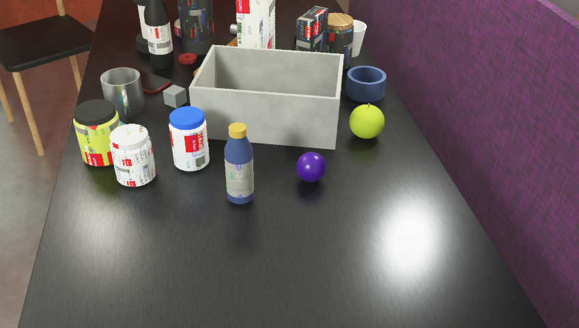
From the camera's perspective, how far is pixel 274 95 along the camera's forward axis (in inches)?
42.46

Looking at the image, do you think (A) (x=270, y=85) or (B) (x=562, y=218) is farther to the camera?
(A) (x=270, y=85)

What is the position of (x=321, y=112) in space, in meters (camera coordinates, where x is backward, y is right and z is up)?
(-1.089, 0.063, 0.102)

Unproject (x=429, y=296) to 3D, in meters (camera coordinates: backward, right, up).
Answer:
(-0.838, 0.214, -0.202)

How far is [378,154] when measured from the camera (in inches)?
44.38

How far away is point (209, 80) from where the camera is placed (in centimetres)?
122.1

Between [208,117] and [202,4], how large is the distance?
41.3 cm

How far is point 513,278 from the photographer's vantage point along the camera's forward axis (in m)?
0.869

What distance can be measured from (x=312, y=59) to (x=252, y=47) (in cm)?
16.2

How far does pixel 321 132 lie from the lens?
1.117 meters

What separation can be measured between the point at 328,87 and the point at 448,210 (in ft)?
1.409

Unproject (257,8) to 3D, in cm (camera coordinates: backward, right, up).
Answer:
(-124.2, -7.2, 35.2)

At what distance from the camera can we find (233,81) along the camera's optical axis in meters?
1.293

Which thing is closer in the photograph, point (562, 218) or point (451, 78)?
point (562, 218)

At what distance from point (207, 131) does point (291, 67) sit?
252mm

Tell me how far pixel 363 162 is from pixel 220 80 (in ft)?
1.358

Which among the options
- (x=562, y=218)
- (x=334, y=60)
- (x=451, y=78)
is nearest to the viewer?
(x=562, y=218)

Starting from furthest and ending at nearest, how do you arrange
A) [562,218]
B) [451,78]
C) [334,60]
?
[451,78] → [334,60] → [562,218]

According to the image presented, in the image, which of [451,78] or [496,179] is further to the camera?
[451,78]

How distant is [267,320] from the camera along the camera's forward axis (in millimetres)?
798

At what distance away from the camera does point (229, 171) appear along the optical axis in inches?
37.81

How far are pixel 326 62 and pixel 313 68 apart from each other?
0.115 ft

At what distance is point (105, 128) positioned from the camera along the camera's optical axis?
1.028 metres
